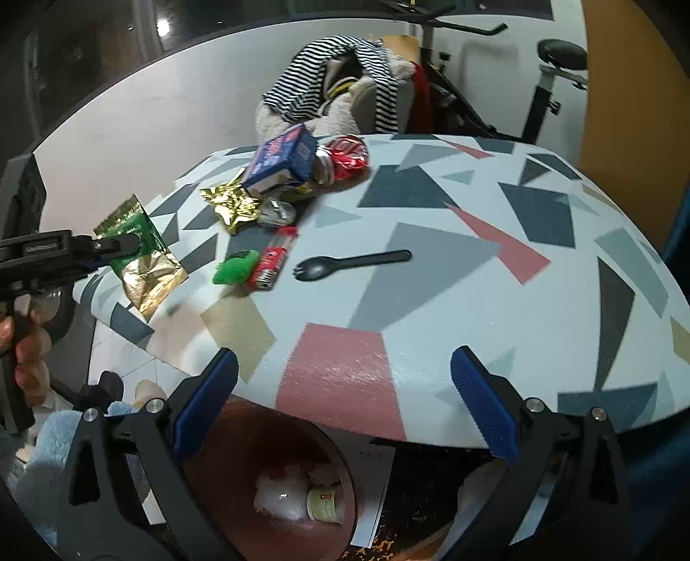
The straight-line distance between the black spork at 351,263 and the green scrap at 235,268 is 4 inches.
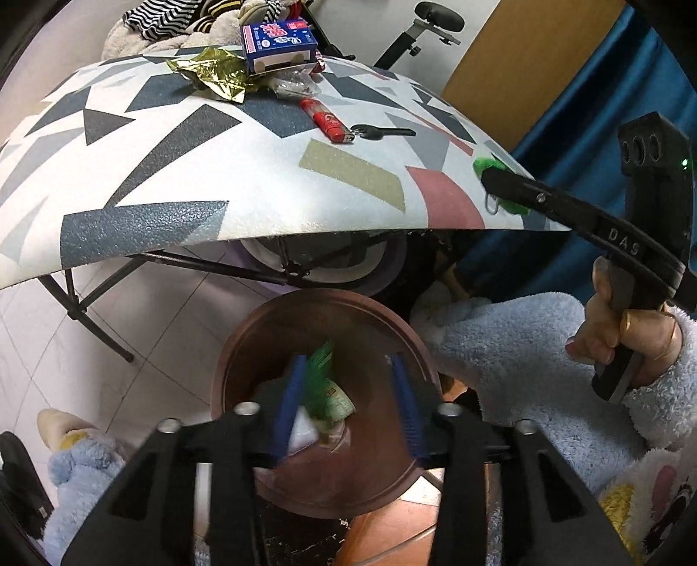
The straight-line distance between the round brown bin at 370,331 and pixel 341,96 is 13 inches.
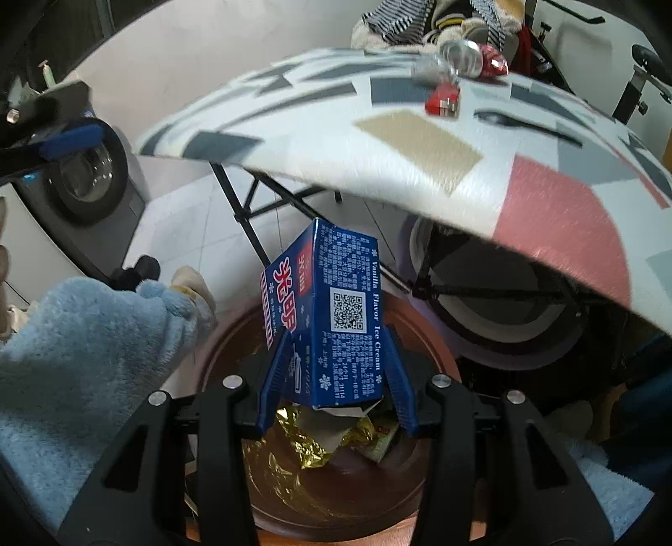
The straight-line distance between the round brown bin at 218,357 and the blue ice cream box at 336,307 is 8 inches.
